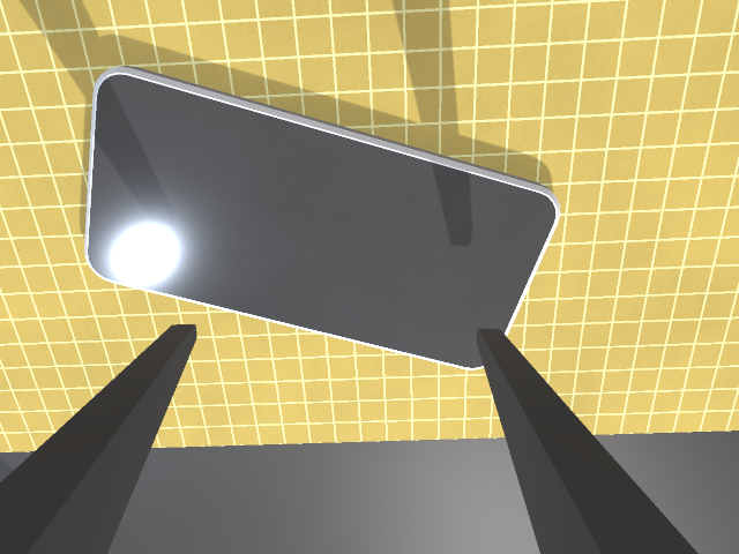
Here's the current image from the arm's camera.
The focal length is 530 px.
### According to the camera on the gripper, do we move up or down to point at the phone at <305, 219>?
up

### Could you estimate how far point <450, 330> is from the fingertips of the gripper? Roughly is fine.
approximately 5 cm

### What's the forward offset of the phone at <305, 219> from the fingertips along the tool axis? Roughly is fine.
approximately 2 cm

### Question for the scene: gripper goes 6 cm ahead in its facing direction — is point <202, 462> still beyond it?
no

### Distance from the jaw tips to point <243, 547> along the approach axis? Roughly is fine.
approximately 3 cm

